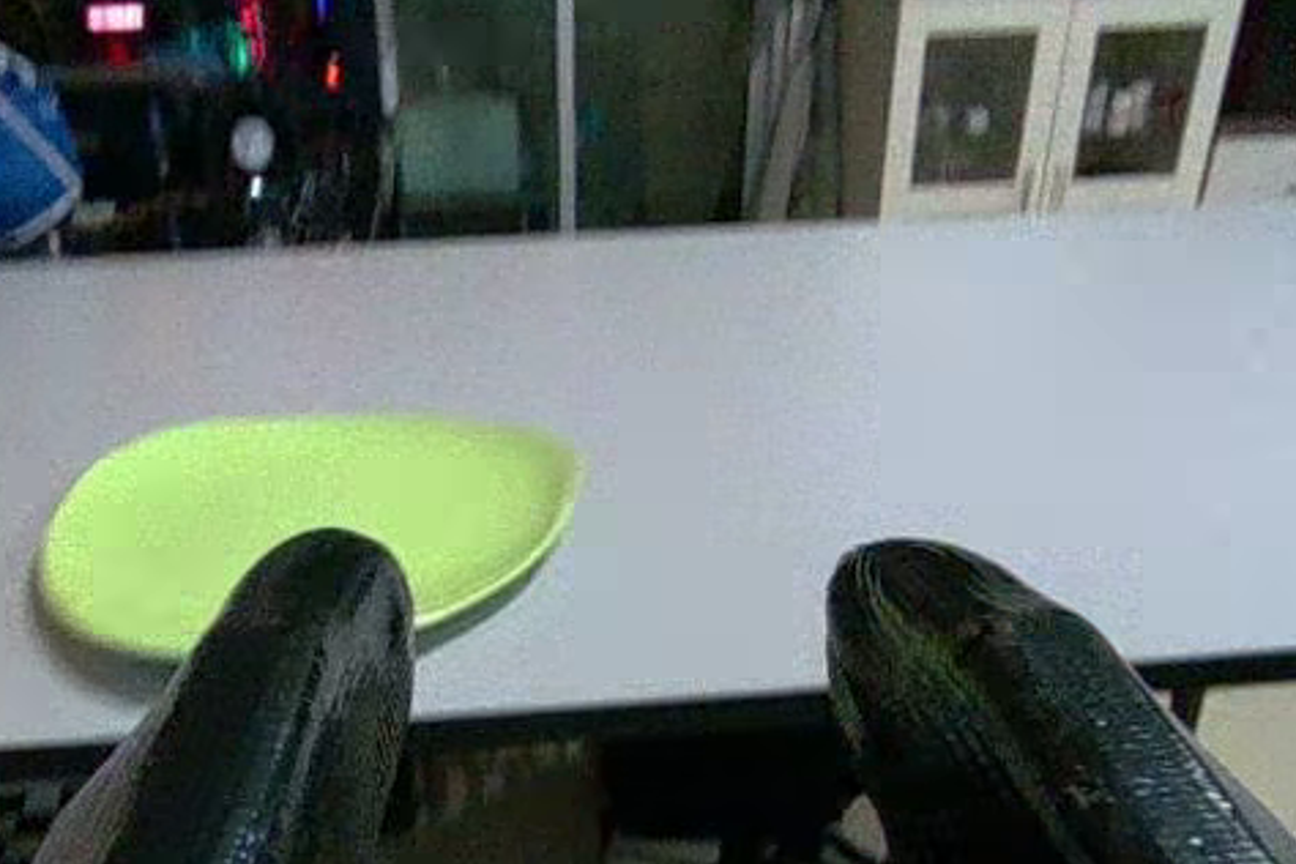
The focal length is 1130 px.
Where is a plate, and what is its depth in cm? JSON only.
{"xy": [168, 518], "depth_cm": 46.4}
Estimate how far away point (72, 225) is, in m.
1.09
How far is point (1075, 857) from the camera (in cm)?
6.2
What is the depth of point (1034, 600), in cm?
8.1
